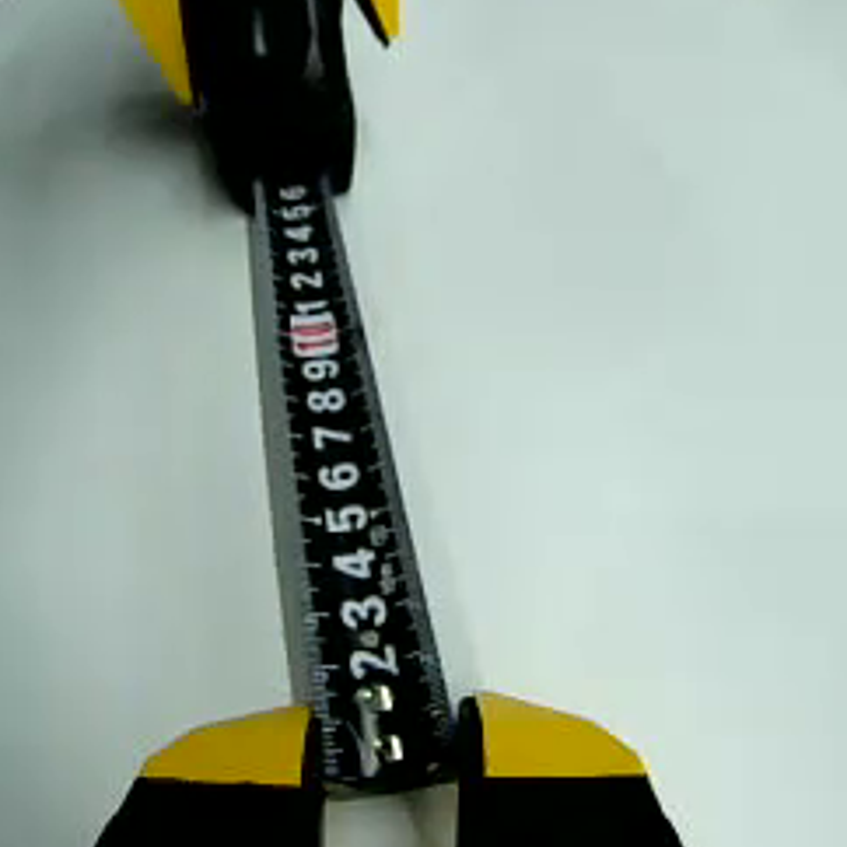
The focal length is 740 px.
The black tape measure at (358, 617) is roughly 2.5 centimeters across.
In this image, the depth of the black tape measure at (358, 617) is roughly 12.7 centimeters.
